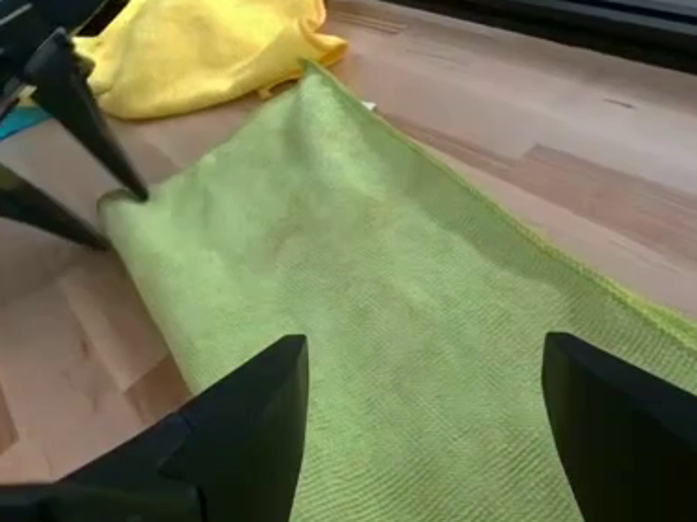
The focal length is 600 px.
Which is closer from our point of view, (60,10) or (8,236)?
(60,10)

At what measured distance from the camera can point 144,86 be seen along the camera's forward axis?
0.40 meters

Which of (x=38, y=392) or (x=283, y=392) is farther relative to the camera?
(x=38, y=392)

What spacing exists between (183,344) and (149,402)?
27 mm

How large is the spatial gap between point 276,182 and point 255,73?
10.1 cm

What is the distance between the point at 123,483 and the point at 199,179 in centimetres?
30.2

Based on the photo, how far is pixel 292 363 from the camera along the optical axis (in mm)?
91

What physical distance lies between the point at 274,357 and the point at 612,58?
275 millimetres

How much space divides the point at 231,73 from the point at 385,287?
21.5 centimetres

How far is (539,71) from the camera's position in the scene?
0.31 m

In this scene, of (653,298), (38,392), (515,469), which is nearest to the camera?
(515,469)

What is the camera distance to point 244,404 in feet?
0.25

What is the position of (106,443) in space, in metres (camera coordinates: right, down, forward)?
(-0.094, 0.071, 0.240)

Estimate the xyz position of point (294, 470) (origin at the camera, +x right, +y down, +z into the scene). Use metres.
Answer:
(-0.008, 0.033, 0.096)

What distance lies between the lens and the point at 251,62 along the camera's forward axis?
0.38 meters

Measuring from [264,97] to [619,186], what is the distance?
0.757 feet

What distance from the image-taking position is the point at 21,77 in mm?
310

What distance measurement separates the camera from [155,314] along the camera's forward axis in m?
0.28

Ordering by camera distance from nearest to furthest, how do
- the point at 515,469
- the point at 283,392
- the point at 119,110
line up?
the point at 283,392, the point at 515,469, the point at 119,110

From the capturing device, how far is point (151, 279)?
29.9 cm

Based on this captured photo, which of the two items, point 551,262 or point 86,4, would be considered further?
point 86,4

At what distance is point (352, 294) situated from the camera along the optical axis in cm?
25.0

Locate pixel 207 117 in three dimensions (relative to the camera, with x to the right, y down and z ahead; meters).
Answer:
(-0.091, -0.092, 0.393)
